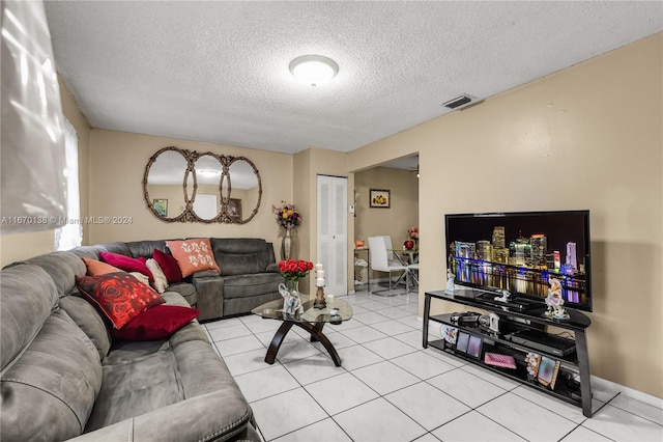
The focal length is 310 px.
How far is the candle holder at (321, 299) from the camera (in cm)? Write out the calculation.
Opposite edges: (322, 286), (319, 309)
Actual size ≈ 21.4 cm
Size in the image = √((322 − 319)² + (309 − 286)²) = 23 px
Depth = focal length × actual size ÷ size in the image = 310 × 21.4 ÷ 23 = 288.4 cm
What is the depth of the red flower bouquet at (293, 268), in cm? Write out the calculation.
Opposite edges: (277, 265), (313, 267)
Actual size ≈ 32.4 cm
Size in the image = √((313 − 277)² + (267 − 265)²) = 36 px
Depth = focal length × actual size ÷ size in the image = 310 × 32.4 ÷ 36 = 279.0 cm
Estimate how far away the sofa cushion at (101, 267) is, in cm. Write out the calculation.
Opposite edges: (84, 263), (121, 271)
Actual size ≈ 27.1 cm
Size in the image = √((121 − 84)² + (271 − 263)²) = 38 px
Depth = focal length × actual size ÷ size in the image = 310 × 27.1 ÷ 38 = 221.1 cm
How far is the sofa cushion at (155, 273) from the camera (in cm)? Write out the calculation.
Opposite edges: (151, 258), (163, 292)
Actual size ≈ 39.3 cm
Size in the image = √((163 − 151)² + (292 − 258)²) = 36 px
Depth = focal length × actual size ÷ size in the image = 310 × 39.3 ÷ 36 = 338.4 cm
